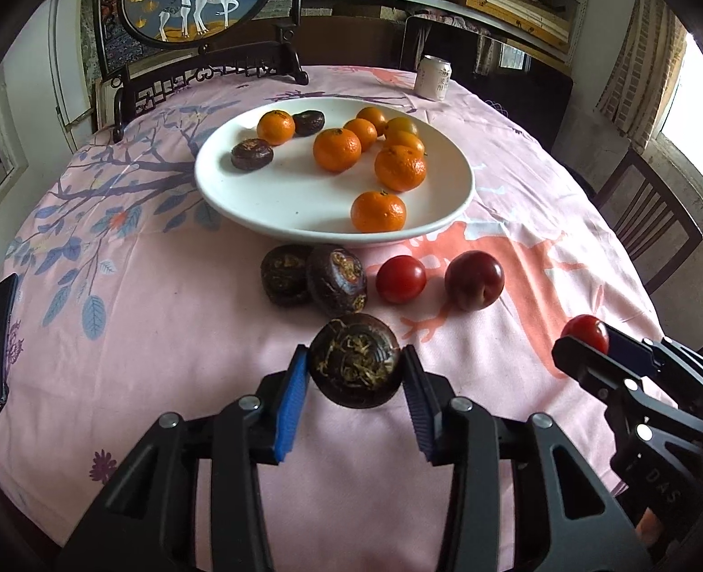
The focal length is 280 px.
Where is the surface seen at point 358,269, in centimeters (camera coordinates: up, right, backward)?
(0.9, 0.4, -15.8)

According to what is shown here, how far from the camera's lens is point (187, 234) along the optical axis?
0.628 feet

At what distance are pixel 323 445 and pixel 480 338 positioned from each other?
118 millimetres

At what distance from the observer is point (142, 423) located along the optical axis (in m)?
0.112

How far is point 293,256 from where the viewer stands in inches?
6.54

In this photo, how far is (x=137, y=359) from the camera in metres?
0.133

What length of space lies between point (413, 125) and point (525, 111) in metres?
1.751

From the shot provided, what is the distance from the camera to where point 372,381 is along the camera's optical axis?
104mm

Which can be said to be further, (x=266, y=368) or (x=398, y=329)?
(x=398, y=329)

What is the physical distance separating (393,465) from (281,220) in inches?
6.98

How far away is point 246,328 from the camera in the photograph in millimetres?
157

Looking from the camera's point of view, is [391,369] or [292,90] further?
[292,90]

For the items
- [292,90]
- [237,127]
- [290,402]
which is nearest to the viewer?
[290,402]

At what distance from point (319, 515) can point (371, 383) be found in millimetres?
78

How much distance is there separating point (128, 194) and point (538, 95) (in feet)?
6.524

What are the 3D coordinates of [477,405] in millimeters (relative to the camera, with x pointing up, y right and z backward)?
(-38, 39, -75)

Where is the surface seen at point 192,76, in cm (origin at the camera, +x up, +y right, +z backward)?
(40.3, -31.1, -35.4)

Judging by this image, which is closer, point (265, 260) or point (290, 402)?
point (290, 402)

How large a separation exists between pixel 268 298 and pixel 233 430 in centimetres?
10.6

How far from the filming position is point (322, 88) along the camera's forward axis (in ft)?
1.352

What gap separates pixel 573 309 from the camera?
0.185 meters

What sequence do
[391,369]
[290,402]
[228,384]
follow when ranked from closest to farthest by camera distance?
[290,402] → [391,369] → [228,384]

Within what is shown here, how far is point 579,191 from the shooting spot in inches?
11.80
